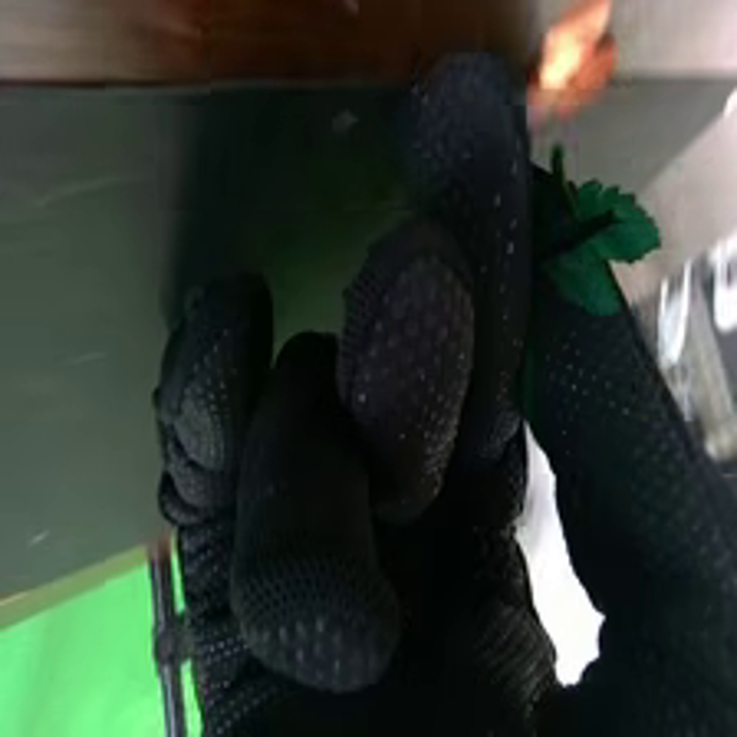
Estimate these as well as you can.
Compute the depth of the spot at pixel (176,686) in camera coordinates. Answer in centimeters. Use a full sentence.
The camera sees the spot at pixel (176,686) at a depth of 39.4 centimeters.
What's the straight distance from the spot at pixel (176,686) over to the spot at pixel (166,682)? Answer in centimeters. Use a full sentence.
The distance from the spot at pixel (176,686) to the spot at pixel (166,682) is 1.0 centimeters.
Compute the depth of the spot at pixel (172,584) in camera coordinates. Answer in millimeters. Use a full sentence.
Looking through the camera, the spot at pixel (172,584) is about 402 millimeters away.
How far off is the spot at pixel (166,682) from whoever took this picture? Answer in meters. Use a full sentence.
The distance between the lens and the spot at pixel (166,682) is 0.389 meters.
